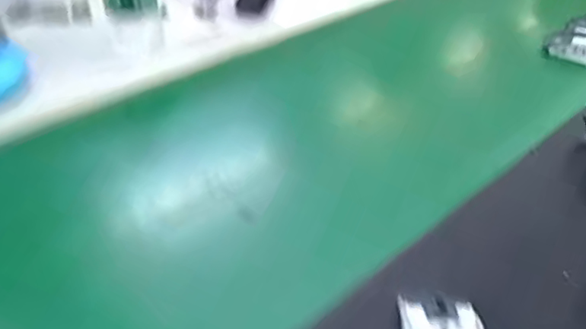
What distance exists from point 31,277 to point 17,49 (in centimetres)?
27.8

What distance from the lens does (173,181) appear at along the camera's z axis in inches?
32.45

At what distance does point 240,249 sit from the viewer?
832mm

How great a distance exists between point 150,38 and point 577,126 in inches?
22.36

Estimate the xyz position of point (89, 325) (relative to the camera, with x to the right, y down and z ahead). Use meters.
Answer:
(-0.243, 0.196, 0.809)

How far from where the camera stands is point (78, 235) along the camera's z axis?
820 mm

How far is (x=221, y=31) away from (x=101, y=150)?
227 mm

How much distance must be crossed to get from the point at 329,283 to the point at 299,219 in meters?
0.098

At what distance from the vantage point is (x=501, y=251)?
0.579 metres

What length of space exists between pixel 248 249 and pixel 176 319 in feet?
0.403

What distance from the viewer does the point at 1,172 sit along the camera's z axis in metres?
0.798

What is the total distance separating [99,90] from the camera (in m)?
0.783

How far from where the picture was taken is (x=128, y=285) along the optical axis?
0.825 m

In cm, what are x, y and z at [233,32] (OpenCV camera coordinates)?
(-8.2, -19.3, 86.3)

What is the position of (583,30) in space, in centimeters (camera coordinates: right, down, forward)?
(45.5, -20.9, 84.4)

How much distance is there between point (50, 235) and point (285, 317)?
1.030 feet

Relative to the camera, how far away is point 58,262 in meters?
0.815

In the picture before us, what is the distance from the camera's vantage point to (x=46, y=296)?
808 mm
